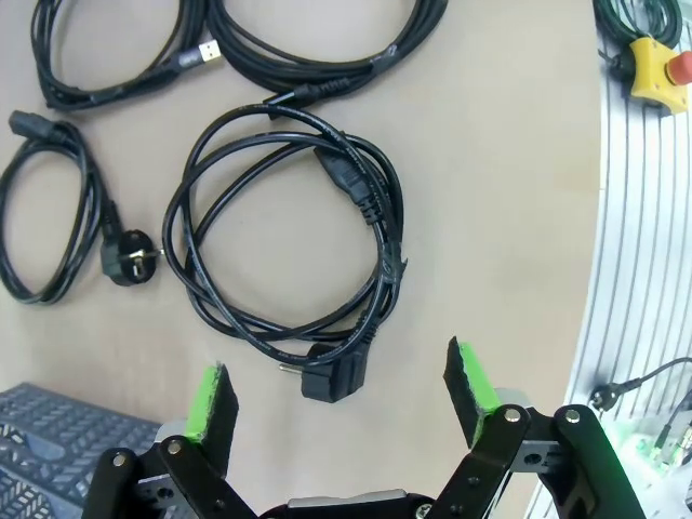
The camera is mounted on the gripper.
The coil near (386, 244) is at a depth of 23.6 centimetres.
In the real scene, point (277, 197) and the coil near (386, 244) are separated by 7.9 centimetres, point to point.
Point (487, 203) lies at roughly 25.0 centimetres from the camera.
A straight line from point (391, 205) to point (389, 424) would be 15.8 centimetres long.
Relative to the camera, point (227, 364) sits at a depth of 27.0 centimetres.
distance from point (227, 364) to point (480, 380) is roughly 20.4 centimetres
The image puts point (277, 197) at a depth of 25.3 centimetres.
Comparing how far point (391, 205) and point (389, 424) are from the camera, the nearer is point (391, 205).
